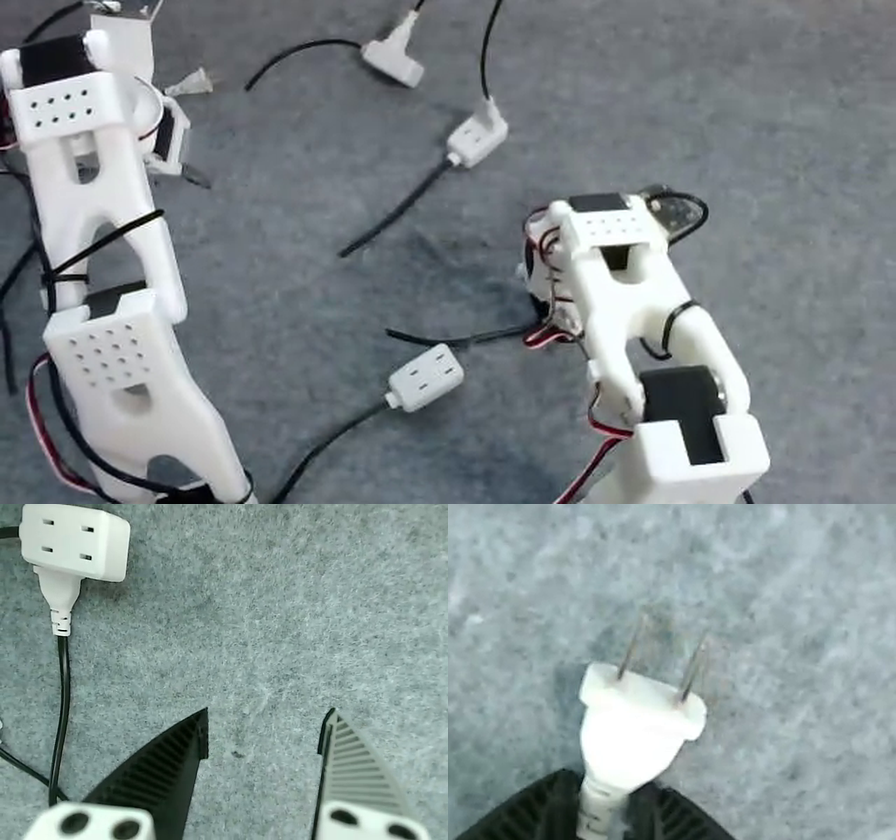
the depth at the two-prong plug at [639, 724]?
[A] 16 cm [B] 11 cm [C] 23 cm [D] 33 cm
B
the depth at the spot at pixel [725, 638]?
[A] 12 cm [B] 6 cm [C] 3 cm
A
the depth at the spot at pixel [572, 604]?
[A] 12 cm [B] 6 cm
A
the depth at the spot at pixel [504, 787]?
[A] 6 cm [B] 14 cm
B
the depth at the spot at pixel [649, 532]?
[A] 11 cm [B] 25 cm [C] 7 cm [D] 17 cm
A
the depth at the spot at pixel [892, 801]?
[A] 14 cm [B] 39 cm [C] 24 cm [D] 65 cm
A
